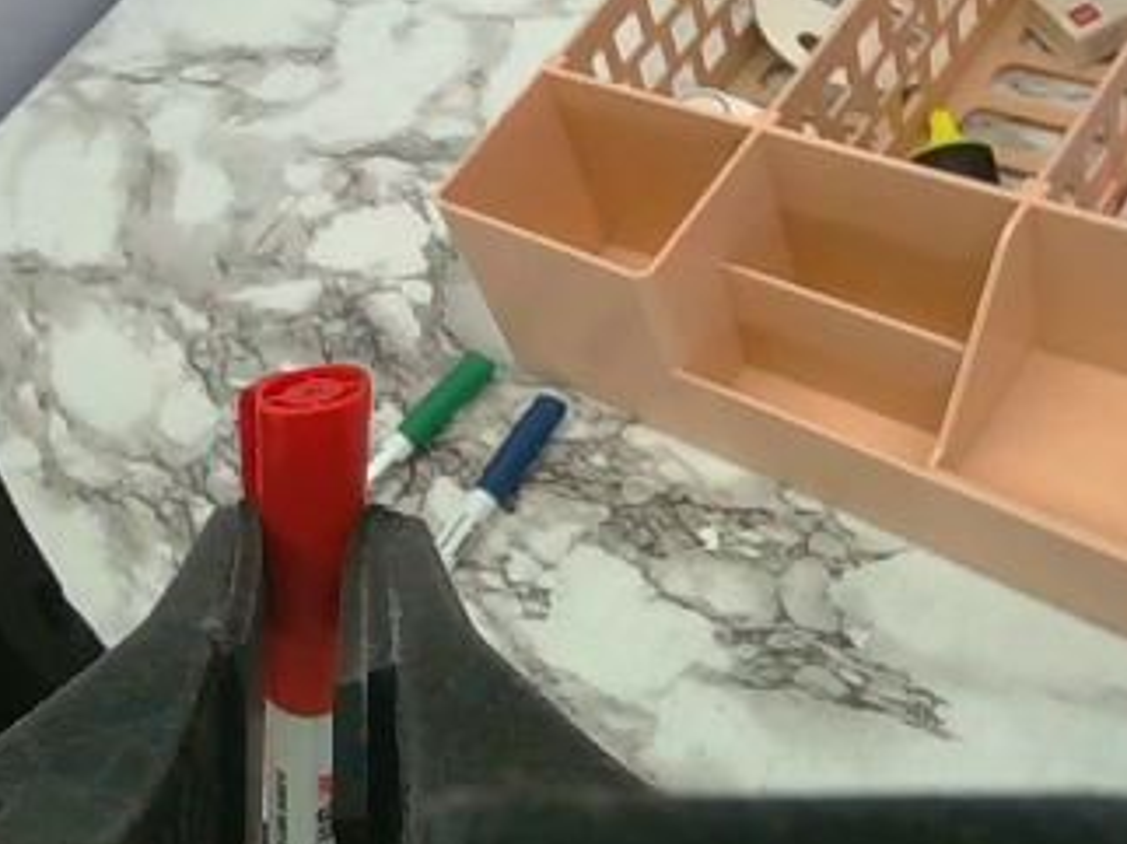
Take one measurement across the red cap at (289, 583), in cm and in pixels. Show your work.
True size ≈ 3.7 cm
Endpoints: (278, 706), (309, 368)
Size in pixels = √((309 - 278)² + (706 - 368)²) = 339 px
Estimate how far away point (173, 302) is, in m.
0.588
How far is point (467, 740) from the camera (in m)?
0.086
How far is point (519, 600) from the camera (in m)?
0.441
